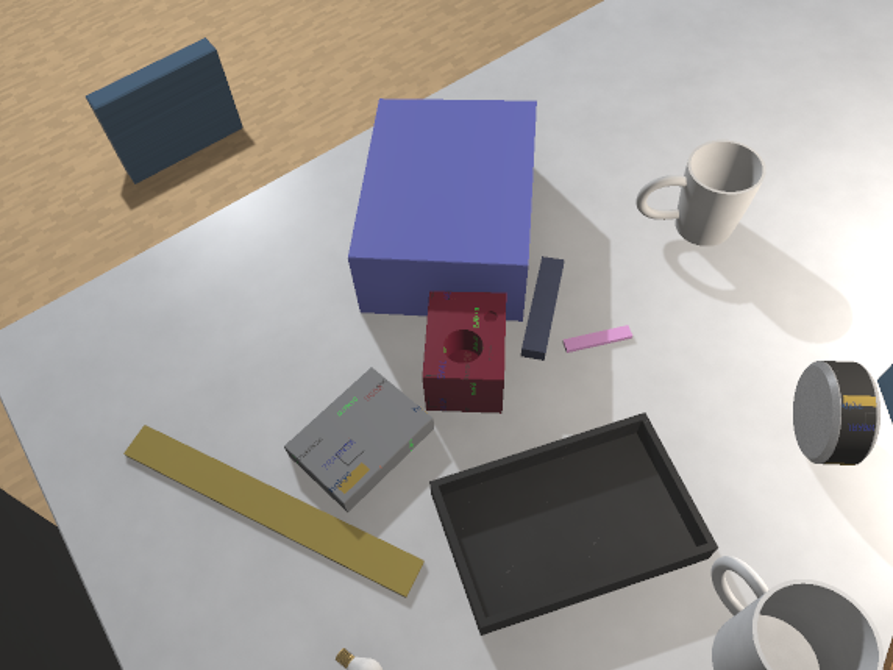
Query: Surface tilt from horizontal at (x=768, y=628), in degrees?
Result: 0
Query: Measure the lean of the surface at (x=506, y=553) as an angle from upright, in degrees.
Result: 90
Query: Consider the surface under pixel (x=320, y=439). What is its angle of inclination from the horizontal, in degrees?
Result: 0
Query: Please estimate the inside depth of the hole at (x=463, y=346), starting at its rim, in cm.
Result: 3
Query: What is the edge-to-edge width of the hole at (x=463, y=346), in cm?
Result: 4
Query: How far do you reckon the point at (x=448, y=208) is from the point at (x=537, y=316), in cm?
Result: 13
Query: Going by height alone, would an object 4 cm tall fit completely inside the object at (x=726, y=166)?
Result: yes
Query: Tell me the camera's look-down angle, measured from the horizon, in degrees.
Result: 57
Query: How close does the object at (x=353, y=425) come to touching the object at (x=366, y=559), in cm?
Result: 1
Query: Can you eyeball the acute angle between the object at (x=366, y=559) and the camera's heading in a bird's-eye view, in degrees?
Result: 62
